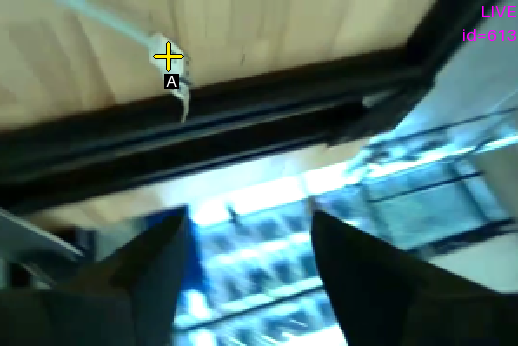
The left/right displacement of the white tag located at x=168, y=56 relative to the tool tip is 3.6cm to the left.
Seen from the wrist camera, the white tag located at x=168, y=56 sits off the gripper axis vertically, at 5.5cm up.
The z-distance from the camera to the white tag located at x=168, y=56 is 14.6cm.
